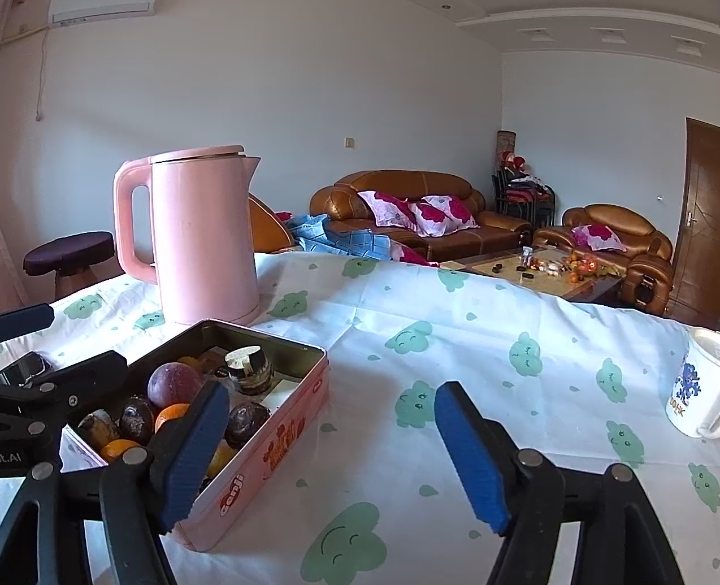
Measured from the camera, the closer of pixel (264, 9) and pixel (415, 147) is pixel (264, 9).
The camera sees pixel (356, 272) at a depth of 0.49 metres.
With pixel (85, 165) set to zero depth, pixel (304, 79) sits at 0.78 metres.
In this image, the depth of pixel (470, 554) is roughly 0.17 metres.
